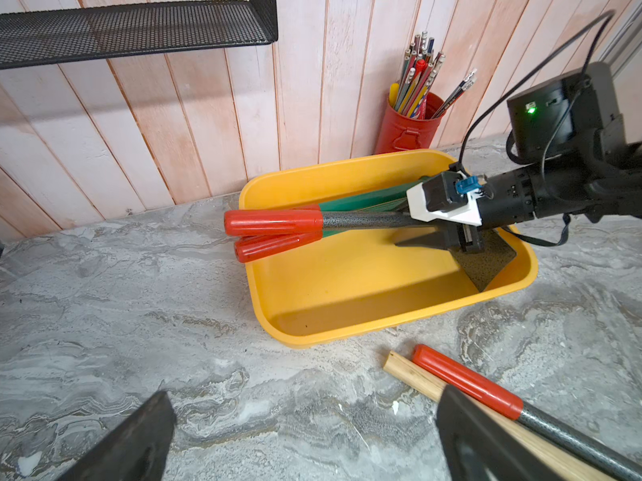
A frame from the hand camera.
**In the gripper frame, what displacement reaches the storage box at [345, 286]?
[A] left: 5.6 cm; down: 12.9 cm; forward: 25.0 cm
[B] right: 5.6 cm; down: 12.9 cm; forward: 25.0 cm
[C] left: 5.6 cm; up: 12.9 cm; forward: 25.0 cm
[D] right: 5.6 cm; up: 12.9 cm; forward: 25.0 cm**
B

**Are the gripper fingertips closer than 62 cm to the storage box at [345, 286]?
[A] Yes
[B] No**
A

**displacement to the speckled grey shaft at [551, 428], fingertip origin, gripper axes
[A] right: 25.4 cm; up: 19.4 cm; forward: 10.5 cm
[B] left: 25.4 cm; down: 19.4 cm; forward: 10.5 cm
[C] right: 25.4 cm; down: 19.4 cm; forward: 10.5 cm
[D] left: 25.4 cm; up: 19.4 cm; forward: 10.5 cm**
C

